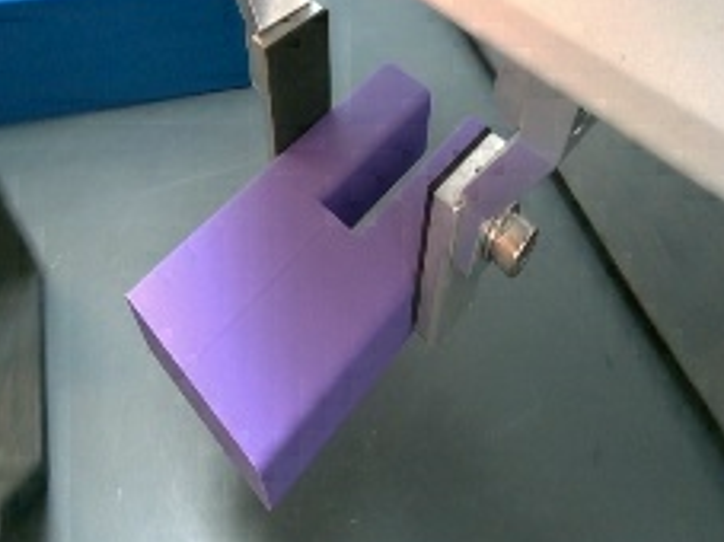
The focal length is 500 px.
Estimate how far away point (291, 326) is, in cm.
12.3
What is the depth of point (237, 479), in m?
0.185
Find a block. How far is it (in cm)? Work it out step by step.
Position in the image: (282, 314)
Edge pixels: (196, 404), (476, 124)
Size in the image = √((476 - 196)² + (404 - 124)²) = 396 px
Physical size ≈ 10.4 cm
Distance = focal length × physical size / size in the image = 500 × 10.4 / 396 = 13.1 cm
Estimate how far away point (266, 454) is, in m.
0.109
